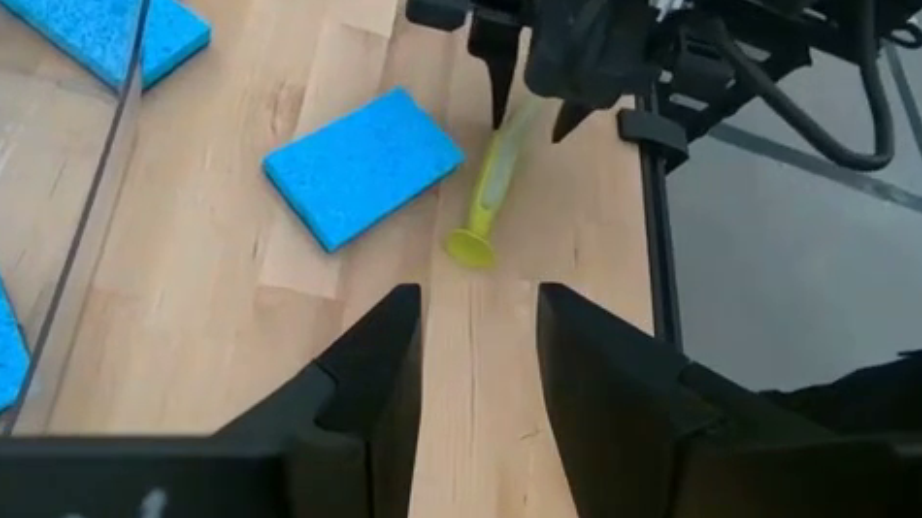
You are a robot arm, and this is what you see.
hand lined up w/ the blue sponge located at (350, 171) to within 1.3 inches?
Nope.
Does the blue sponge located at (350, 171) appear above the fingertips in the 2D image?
Yep.
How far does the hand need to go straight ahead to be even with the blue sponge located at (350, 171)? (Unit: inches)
9.4 inches along the approach axis.
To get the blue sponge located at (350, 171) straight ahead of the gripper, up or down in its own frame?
The gripper should go down.
